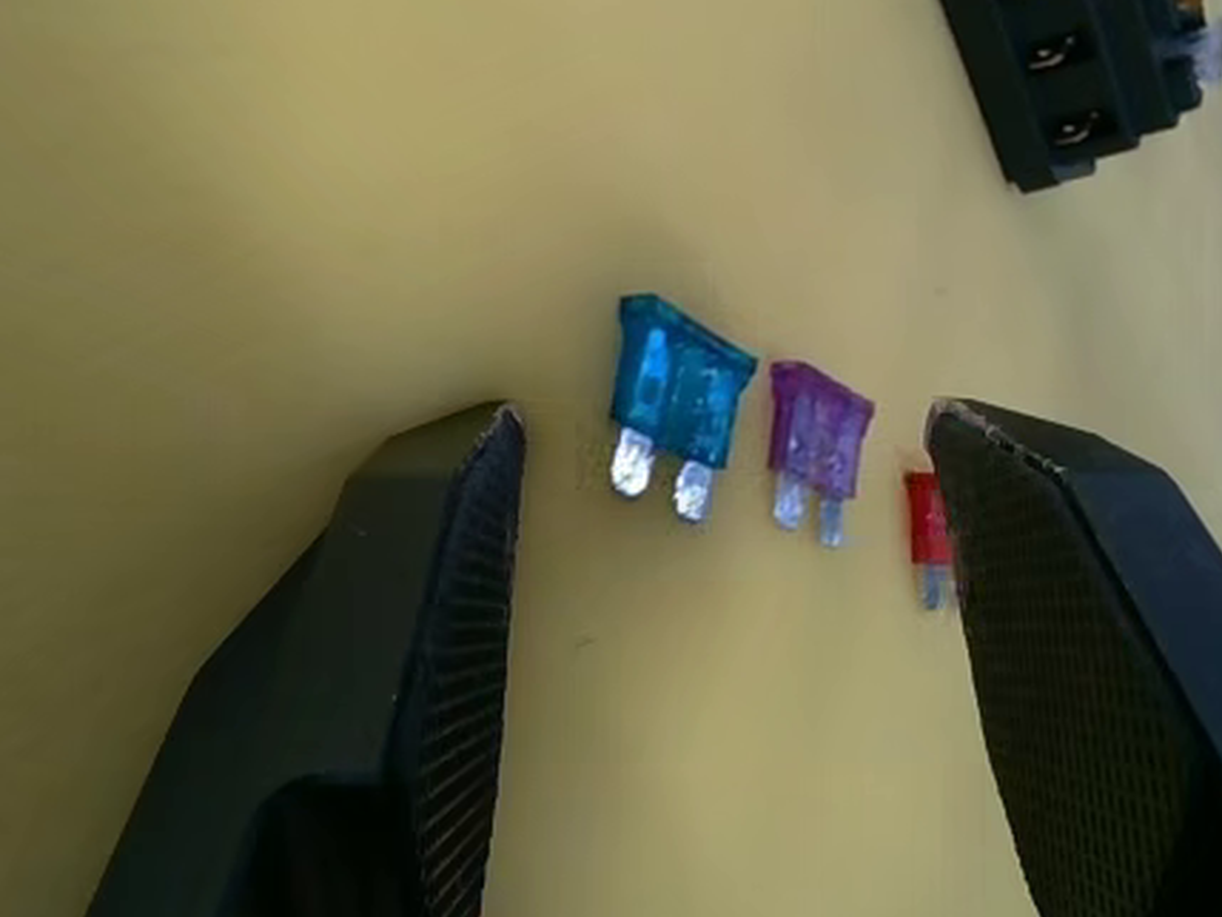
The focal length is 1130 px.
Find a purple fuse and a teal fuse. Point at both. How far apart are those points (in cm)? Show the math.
Purple fuse: pixel (821, 417), depth ~ 13.1 cm
Teal fuse: pixel (682, 380), depth ~ 11.1 cm
Difference across the image ~ 1.8 cm
Depth difference = 13.1 - 11.1 = 2.0 cm
Total distance = sqrt(difference across the image**2 + depth difference**2) = sqrt(1.8**2 + 2.0**2) = 2.7 cm
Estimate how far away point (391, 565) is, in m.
0.066
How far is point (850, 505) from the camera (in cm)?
13.9
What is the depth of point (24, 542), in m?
0.066
